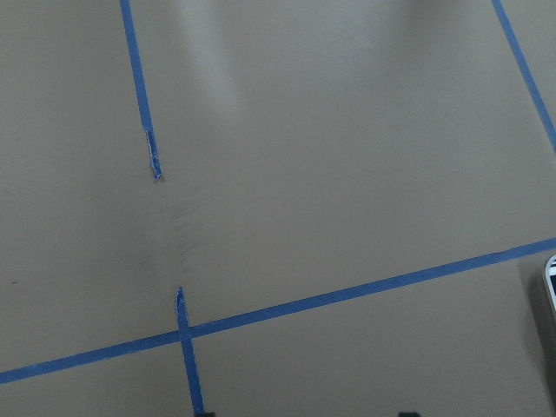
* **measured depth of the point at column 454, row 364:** 36 centimetres
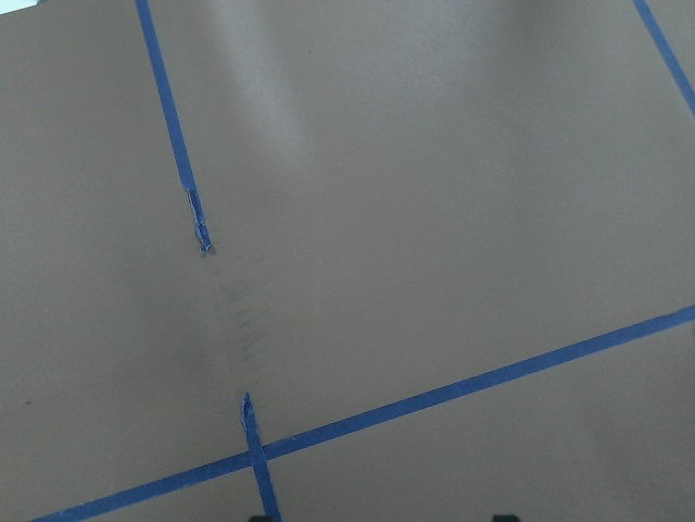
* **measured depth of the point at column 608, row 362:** 35 centimetres
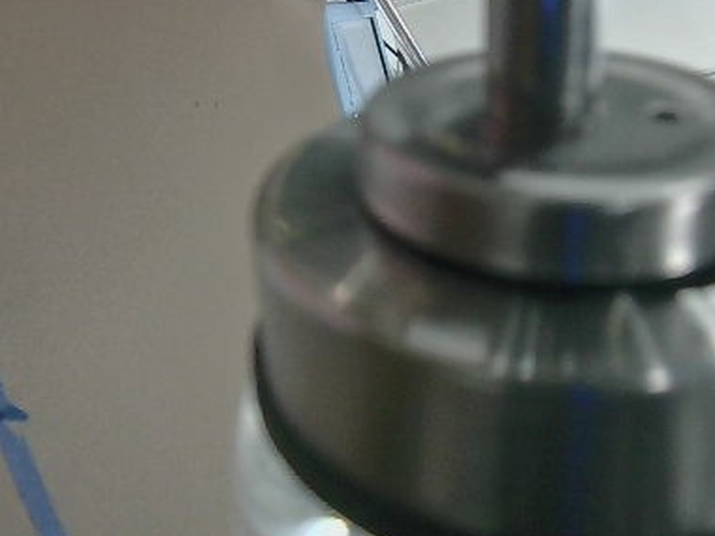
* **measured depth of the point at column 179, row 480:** 35 centimetres
